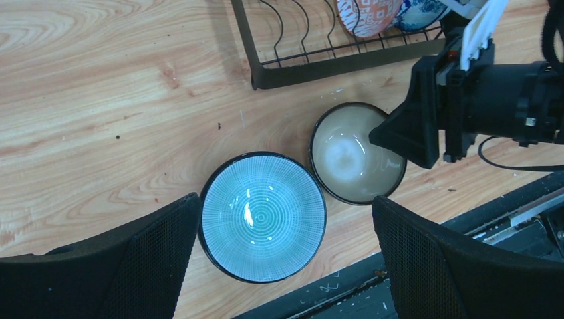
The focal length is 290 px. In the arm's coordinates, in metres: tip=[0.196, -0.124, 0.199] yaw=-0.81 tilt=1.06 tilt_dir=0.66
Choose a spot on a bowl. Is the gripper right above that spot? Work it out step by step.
Bowl: at (261, 232)
Where the gripper would land: (261, 205)
Gap right in the image ≈ 0.001 m
Gap up in the image ≈ -0.026 m
Image right, in the arm's axes = (cos(yaw), sin(yaw)) = (cos(-0.81), sin(-0.81)) = (0.689, -0.724)
Image up, in the arm's axes = (-sin(yaw), cos(yaw)) = (0.724, 0.689)
Move = gap right × image right + gap up × image up = 0.001 × (0.689, -0.724) + (-0.026) × (0.724, 0.689) = (-0.018, -0.019) m
Target = tip + move = (0.196, -0.124) + (-0.018, -0.019) = (0.178, -0.143) m
Distance to move = √((-0.018)² + (-0.019)²) = 0.026 m
Lined up (within 0.02 m)? 0.026 ≥ 0.02, so no
